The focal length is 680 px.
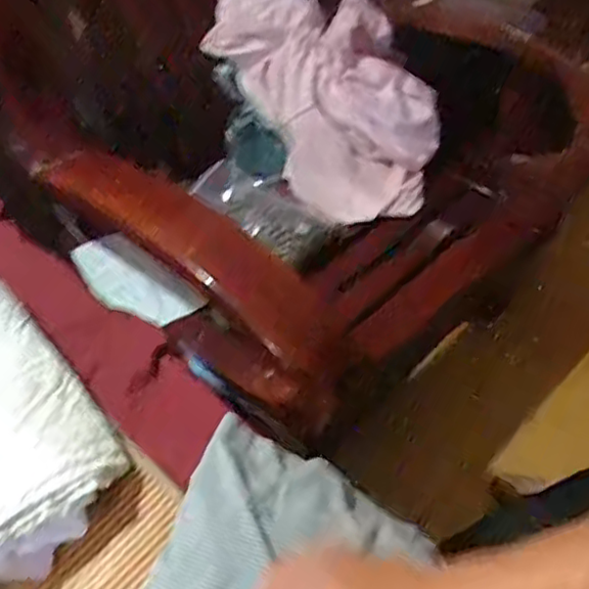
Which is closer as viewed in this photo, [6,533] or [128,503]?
[6,533]

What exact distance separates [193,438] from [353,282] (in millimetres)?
423

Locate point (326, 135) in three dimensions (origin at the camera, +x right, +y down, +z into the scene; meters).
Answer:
(0.050, -0.248, 1.061)

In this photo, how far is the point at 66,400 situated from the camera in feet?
2.139

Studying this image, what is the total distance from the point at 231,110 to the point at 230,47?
0.101m

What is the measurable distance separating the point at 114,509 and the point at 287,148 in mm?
670

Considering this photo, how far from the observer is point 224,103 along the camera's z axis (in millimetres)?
1142

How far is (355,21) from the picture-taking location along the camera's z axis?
43.85 inches

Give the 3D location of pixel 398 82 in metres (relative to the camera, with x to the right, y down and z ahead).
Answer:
(0.167, -0.341, 1.096)

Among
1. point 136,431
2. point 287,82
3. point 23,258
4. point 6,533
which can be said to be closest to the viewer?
point 6,533

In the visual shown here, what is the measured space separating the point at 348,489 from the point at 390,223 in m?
0.488

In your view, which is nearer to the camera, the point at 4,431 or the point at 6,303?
the point at 4,431

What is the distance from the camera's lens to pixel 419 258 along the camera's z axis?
3.404 feet

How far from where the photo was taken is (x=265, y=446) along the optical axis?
25.52 inches

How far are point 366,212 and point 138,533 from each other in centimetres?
65.8

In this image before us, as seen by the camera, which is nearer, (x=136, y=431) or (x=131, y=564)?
(x=131, y=564)

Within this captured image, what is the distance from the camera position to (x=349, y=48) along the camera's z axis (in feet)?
3.404

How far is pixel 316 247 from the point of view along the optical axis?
1.020 m

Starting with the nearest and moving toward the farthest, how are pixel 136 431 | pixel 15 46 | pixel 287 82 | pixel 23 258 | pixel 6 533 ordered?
pixel 6 533 < pixel 136 431 < pixel 23 258 < pixel 15 46 < pixel 287 82

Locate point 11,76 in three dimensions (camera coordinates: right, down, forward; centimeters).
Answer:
(-37.9, -29.3, 90.8)

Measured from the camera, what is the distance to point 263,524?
587 mm

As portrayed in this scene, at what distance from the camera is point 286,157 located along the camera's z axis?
1.100m

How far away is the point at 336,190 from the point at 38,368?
0.582 meters
